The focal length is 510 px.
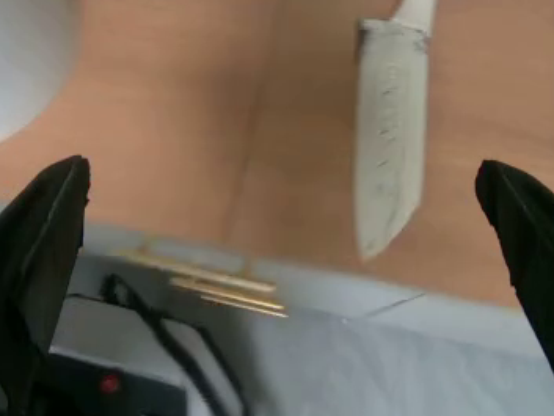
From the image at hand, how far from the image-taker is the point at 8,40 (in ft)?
0.936

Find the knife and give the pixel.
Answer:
(397, 138)

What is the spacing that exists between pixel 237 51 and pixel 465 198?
19.0 cm

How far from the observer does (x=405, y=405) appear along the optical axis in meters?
1.039

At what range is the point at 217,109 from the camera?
36.3 cm

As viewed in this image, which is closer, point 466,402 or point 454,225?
point 454,225

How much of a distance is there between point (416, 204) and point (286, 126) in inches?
4.02

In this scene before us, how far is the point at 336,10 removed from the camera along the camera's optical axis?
0.384 meters

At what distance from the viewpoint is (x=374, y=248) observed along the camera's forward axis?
33.8 centimetres

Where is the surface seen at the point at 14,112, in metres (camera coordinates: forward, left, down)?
(0.322, 0.171, -0.062)

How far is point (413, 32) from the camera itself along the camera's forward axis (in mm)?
359

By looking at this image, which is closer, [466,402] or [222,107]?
[222,107]

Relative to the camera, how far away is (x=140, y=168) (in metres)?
0.351

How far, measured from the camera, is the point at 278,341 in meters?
1.072

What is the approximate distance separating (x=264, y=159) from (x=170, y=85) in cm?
9.0

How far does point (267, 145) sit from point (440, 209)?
0.122 meters

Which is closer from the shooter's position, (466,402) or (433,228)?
(433,228)

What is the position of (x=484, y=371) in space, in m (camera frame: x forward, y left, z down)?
(1.048, -0.406, 0.321)
